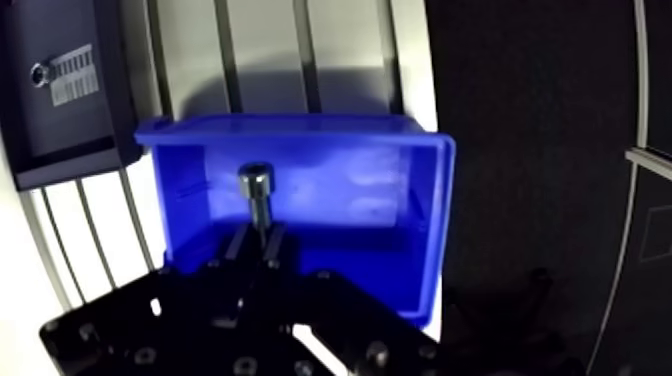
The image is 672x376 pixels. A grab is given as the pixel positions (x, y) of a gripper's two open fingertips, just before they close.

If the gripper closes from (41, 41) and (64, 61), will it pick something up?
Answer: No

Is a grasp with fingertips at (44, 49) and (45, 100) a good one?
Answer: Yes

